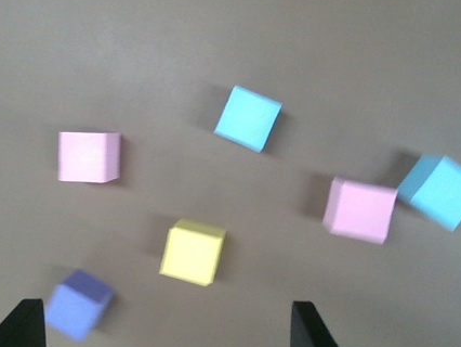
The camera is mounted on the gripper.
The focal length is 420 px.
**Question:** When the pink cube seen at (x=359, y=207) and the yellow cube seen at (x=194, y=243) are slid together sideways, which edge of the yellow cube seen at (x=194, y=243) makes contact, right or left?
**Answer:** Right

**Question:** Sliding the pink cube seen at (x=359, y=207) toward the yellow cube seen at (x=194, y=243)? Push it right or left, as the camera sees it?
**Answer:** Left

